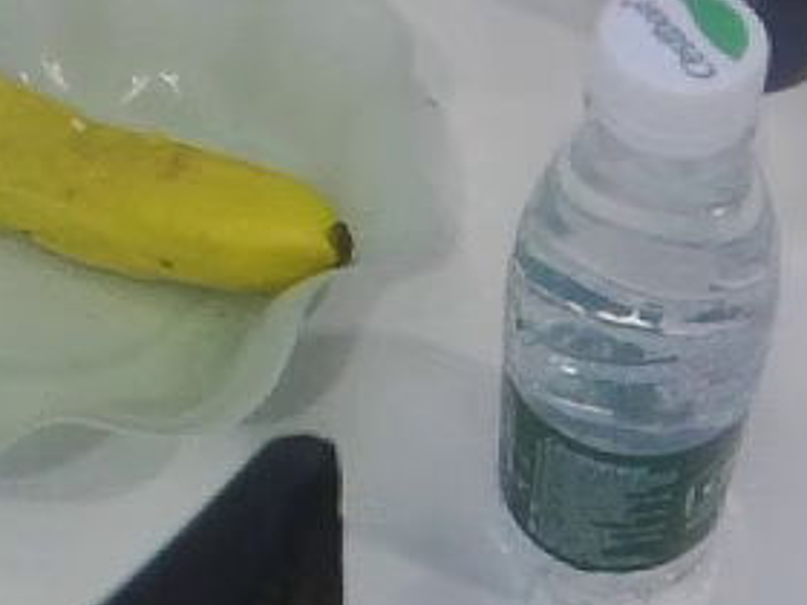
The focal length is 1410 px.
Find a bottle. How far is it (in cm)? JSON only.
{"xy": [644, 243], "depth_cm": 27.1}
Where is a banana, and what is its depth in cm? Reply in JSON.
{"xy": [145, 205], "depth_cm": 39.3}
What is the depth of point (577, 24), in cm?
51.6
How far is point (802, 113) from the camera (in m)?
0.49
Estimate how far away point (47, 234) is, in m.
0.41
